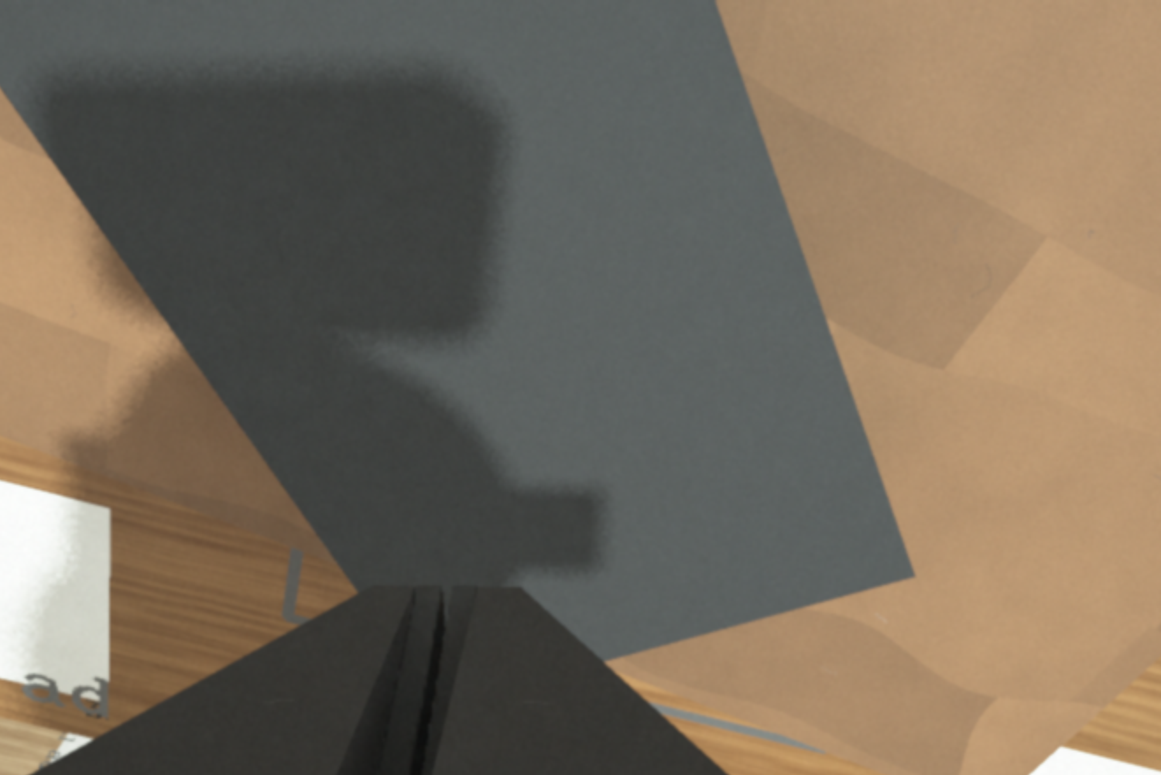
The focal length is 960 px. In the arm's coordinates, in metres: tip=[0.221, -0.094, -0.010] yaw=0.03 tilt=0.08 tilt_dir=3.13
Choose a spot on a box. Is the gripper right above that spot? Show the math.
Box: pixel (478, 289)
Spot straight below the gripper: (546, 268)
Error right in the image ≈ -0.011 m
Error up in the image ≈ -0.005 m
Image right, in the arm's axes = (cos(yaw), sin(yaw)) = (cos(0.03), sin(0.03)) = (1.000, 0.030)
Image up, in the arm's axes = (-sin(yaw), cos(yaw)) = (-0.030, 1.000)
Move = error right × image right + error up × image up = -0.011 × (1.000, 0.030) + (-0.005) × (-0.030, 1.000) = (-0.011, -0.005) m
Goal = tip + move = (0.221, -0.094) + (-0.011, -0.005) = (0.210, -0.099) m
Distance to move = √((-0.011)² + (-0.005)²) = 0.012 m
Lined up (within 0.02 m)? 0.012 < 0.02, so yes
